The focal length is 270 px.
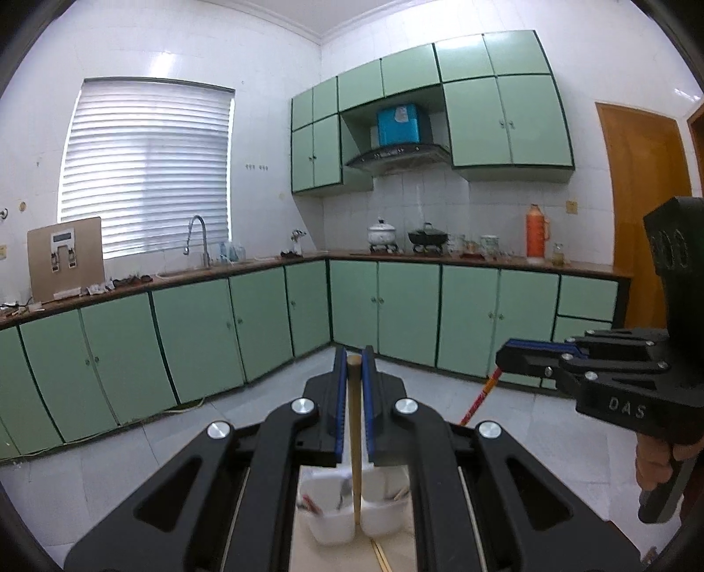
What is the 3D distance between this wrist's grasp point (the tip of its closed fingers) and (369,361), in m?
0.026

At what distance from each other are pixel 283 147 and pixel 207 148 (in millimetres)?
791

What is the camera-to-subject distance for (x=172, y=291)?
1.203 metres

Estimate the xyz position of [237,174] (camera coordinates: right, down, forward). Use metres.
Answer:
(-0.973, -0.952, 1.975)

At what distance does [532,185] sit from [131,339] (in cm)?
268.1

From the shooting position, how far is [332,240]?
110.83 inches

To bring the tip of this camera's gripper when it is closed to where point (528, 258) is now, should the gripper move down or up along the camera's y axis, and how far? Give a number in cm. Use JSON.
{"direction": "up", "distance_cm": 21.7}

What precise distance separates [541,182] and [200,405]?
272.3 cm

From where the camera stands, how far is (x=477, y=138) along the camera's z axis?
1337 mm

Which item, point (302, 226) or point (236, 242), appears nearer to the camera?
point (236, 242)

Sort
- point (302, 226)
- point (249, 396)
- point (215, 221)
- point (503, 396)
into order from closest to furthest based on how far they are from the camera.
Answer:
point (503, 396) → point (249, 396) → point (215, 221) → point (302, 226)

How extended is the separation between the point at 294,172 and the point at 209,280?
4.853 feet

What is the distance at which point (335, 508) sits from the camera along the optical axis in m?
0.263

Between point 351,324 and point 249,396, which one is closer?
point 249,396

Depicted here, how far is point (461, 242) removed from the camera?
1567mm

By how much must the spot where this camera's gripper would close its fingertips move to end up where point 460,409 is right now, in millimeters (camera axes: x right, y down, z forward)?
(588, 633, 1183)

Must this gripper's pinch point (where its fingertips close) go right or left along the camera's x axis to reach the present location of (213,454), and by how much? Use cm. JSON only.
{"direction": "left", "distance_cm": 3.8}

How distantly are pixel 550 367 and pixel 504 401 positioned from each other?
156.1cm

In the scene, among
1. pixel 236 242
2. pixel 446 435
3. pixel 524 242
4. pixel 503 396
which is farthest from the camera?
pixel 236 242

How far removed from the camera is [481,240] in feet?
4.826

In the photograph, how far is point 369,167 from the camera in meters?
2.011

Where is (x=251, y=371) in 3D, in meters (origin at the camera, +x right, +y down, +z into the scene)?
(-0.673, 0.540, 1.621)

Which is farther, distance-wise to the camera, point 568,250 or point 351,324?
point 351,324

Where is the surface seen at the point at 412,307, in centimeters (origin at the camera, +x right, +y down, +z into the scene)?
(38.5, 12.1, 174.9)

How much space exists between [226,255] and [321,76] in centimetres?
242.9

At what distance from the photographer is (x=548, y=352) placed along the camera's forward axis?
0.120m

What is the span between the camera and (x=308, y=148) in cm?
220.0
